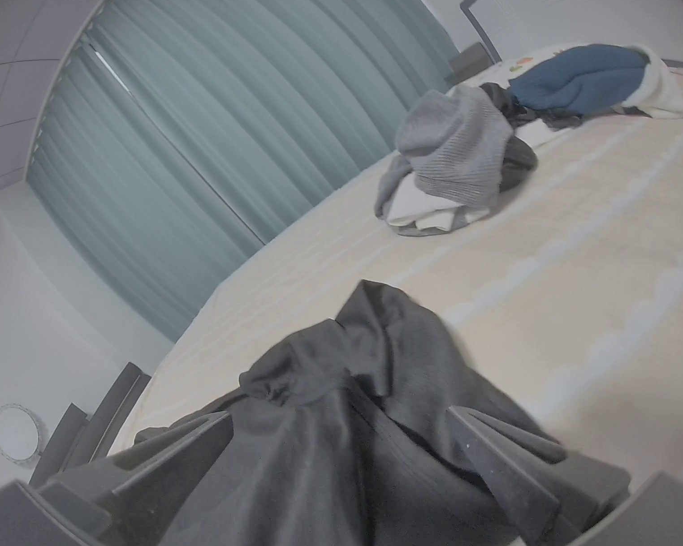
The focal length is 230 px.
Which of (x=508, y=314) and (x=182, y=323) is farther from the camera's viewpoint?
(x=182, y=323)

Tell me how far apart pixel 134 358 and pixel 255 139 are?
84.91 inches

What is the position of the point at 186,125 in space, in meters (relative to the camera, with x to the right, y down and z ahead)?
(-0.950, -0.949, 1.154)

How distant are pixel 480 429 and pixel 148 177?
6.556 feet

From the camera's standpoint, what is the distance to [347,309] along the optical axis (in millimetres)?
189

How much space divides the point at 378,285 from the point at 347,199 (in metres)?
0.567

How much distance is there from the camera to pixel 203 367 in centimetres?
38.7

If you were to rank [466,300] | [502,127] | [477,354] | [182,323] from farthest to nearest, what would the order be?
[182,323], [502,127], [466,300], [477,354]

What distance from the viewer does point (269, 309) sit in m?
0.389

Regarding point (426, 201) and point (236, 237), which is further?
point (236, 237)

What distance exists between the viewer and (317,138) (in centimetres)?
124.3

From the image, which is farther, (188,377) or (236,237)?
(236,237)

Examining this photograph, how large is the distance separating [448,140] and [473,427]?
8.78 inches

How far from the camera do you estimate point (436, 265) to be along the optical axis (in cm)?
19.9

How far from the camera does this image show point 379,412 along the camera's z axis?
0.361ft

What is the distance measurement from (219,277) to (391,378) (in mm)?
1820

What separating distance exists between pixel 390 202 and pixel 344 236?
0.393 ft

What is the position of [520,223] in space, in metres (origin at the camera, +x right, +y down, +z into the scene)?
(0.152, -0.045, 0.169)

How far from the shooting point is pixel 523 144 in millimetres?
224

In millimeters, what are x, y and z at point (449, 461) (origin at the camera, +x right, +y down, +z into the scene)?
(45, 74, 71)

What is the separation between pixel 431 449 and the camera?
79 millimetres

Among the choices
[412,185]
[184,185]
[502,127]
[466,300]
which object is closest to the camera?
[466,300]

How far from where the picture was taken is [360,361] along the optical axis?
14.8 centimetres
